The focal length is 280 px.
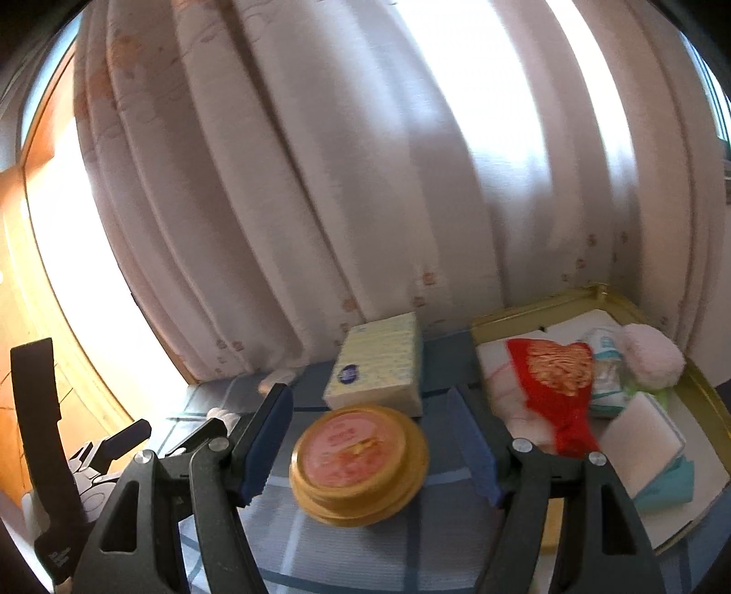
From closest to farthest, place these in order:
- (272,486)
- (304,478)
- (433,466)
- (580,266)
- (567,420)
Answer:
(567,420) < (304,478) < (433,466) < (272,486) < (580,266)

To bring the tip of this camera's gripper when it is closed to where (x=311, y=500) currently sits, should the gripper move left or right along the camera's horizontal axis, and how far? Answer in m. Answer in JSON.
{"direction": "left", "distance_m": 0.040}

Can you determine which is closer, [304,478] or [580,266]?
[304,478]

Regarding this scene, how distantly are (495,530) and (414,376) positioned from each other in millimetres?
151

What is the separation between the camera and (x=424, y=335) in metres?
0.359

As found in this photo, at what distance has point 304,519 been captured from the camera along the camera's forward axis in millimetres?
191

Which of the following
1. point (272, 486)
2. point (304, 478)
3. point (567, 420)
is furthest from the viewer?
point (272, 486)

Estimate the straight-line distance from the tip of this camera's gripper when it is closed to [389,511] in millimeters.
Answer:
99

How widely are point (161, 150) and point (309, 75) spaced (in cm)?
20.8

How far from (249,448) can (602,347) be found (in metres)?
0.258

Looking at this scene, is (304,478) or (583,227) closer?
(304,478)

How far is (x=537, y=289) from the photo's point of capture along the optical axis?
0.310m

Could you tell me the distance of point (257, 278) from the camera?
34.5 centimetres

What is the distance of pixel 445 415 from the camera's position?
0.245 meters

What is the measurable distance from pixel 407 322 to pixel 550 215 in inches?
8.32

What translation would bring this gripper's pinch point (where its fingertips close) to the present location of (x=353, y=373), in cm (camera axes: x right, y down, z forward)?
(-1.3, 2.2, 14.3)

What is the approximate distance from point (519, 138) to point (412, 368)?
261 millimetres

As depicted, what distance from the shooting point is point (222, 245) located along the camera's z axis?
319 millimetres

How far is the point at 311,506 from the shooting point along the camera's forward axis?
0.169 meters

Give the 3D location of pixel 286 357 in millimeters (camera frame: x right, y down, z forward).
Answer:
(-117, 67, 408)

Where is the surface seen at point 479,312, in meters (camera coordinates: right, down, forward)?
(0.142, 0.000, 0.333)

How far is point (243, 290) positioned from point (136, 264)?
200 millimetres

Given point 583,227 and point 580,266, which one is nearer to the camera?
point 583,227

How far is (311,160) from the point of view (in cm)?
25.7

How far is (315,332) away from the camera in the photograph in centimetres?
37.6

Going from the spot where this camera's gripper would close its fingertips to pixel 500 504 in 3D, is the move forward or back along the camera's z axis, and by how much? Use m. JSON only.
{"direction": "back", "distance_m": 0.071}

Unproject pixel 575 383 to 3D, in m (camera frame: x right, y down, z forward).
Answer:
(0.136, 0.046, 0.142)
